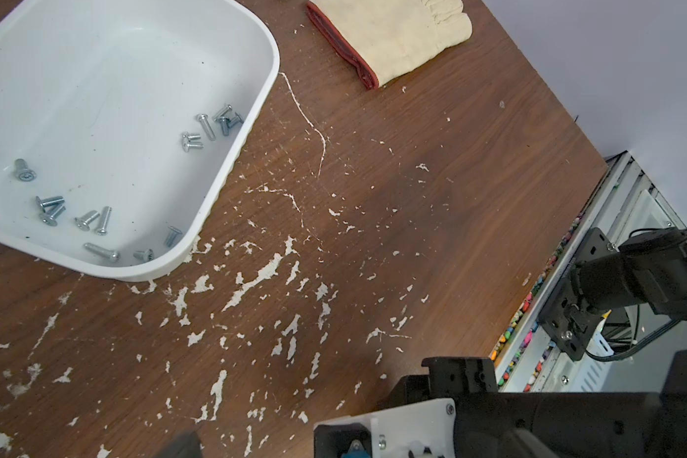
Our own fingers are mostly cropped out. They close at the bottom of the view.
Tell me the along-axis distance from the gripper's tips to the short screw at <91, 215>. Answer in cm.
It's 18.3 cm.

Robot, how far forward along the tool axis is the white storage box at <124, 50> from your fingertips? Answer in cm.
Around 29.1 cm to go.

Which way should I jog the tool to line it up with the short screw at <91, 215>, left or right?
It's left for the short screw at <91, 215>.

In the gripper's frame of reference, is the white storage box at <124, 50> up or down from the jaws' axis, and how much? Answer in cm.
Move the gripper 11.1 cm up.

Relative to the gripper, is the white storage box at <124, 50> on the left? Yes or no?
Yes.

